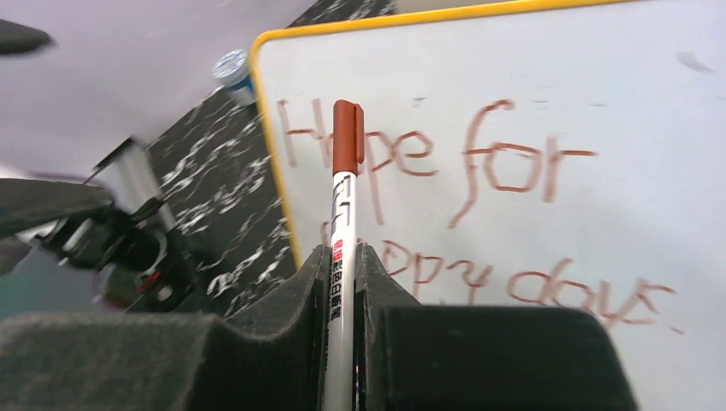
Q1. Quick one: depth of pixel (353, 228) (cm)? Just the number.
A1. 14.6

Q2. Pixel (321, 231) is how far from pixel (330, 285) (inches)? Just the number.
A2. 8.2

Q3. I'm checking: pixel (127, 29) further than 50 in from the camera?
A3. no

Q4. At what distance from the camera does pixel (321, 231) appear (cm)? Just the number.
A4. 33.2

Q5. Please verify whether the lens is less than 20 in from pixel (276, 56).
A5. yes

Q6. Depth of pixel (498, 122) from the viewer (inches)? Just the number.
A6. 8.4

